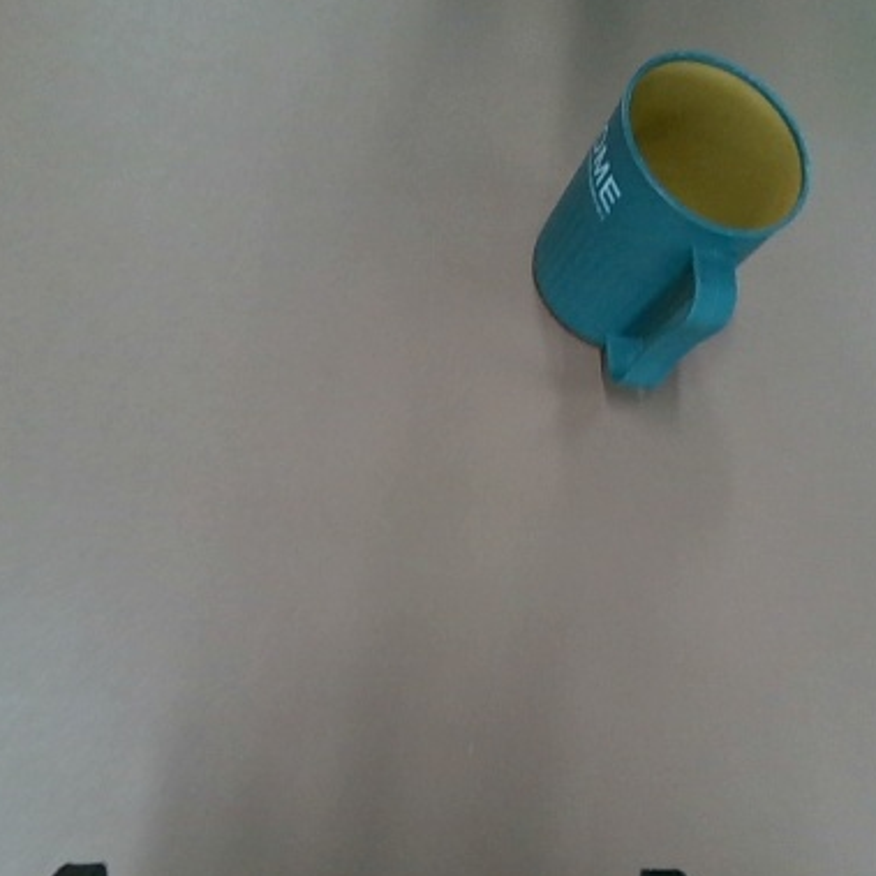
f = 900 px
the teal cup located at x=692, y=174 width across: 7.1 cm
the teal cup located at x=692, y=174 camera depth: 38.1 cm
